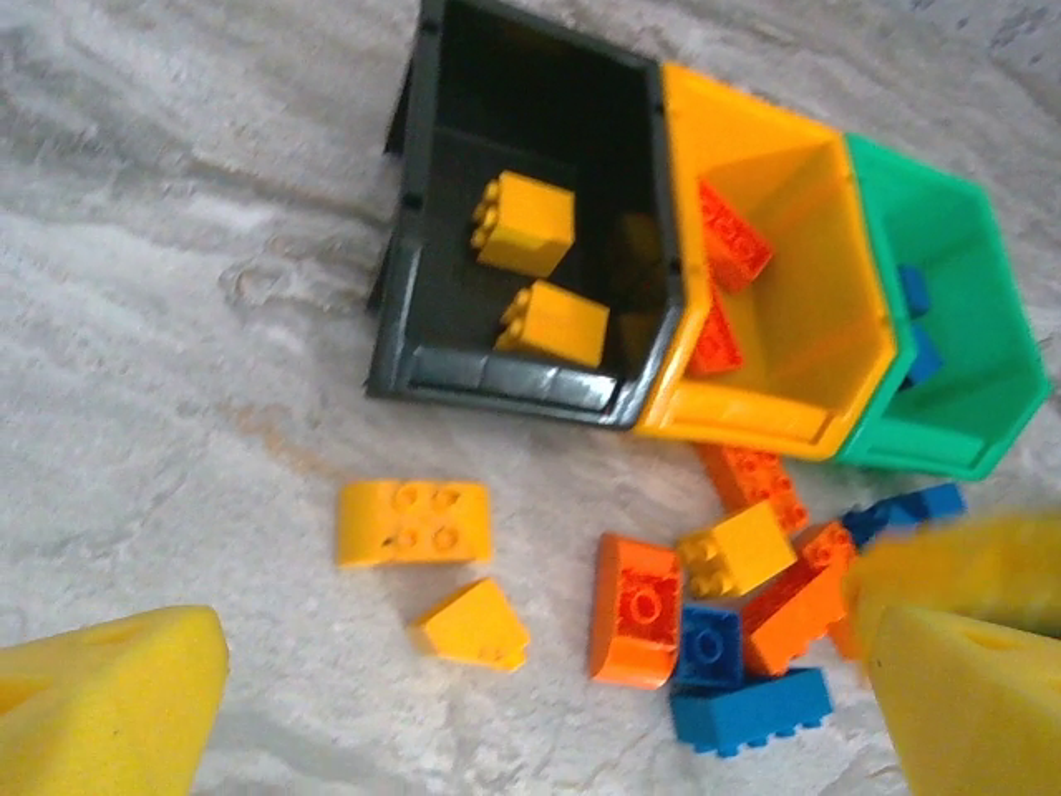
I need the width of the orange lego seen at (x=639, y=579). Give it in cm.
3.6 cm
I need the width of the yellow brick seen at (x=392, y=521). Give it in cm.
3.1 cm
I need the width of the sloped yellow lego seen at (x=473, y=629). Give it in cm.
3.0 cm
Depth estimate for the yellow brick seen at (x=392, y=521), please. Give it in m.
0.250 m
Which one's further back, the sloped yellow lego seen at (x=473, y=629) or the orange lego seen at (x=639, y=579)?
the orange lego
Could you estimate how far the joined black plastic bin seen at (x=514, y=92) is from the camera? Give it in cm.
32.8 cm
